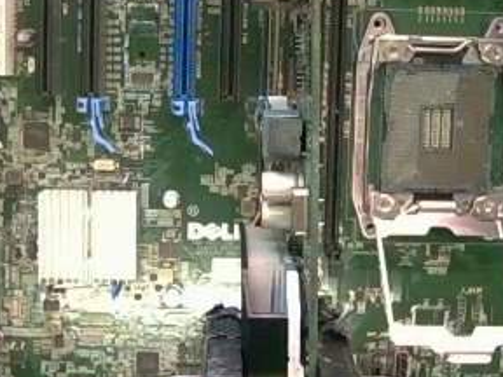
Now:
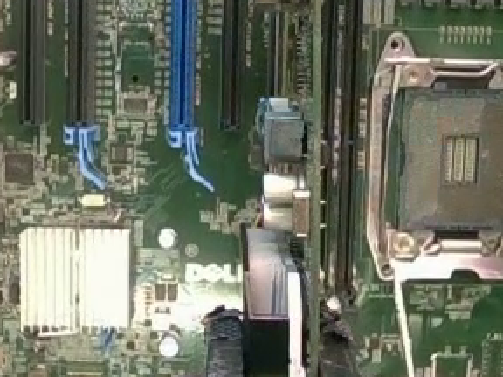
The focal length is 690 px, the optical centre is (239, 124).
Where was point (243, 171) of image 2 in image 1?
[240, 139]
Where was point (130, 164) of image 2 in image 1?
[137, 132]
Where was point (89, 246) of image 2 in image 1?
[100, 206]
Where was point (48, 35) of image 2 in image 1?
[63, 15]
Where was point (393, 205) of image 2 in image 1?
[376, 168]
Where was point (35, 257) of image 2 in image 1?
[51, 216]
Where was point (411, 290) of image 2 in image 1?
[392, 247]
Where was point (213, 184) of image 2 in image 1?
[213, 148]
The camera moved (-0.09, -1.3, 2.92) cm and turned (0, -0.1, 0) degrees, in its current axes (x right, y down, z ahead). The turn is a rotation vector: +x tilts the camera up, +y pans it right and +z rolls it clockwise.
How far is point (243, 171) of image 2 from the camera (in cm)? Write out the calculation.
Match in image 1: (240, 139)
Lens distortion: small
Corrected for the turn = (240, 139) rotated by (0, 0.1, 0) degrees = (241, 139)
Shift in y = 139 - 171 = -32 px
Pixels from centre = 139 - 124 = 15 px
Depth = (focal length * move down - pixels from centre * move ahead) / shift = (690 * (-1.3) - 15 * 2.92) / (-32) = (-897 - 43.8) / (-32) = -940.8 / (-32) = 29.4 cm
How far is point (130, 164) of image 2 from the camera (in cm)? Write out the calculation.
Match in image 1: (137, 132)
Lens distortion: small
Corrected for the turn = (137, 132) rotated by (0, 0.1, 0) degrees = (138, 132)
Shift in y = 132 - 164 = -32 px
Pixels from centre = 132 - 124 = 8 px
Depth = (focal length * move down - pixels from centre * move ahead) / shift = (690 * (-1.3) - 8 * 2.92) / (-32) = (-897 - 23.36) / (-32) = -920.36 / (-32) = 28.8 cm
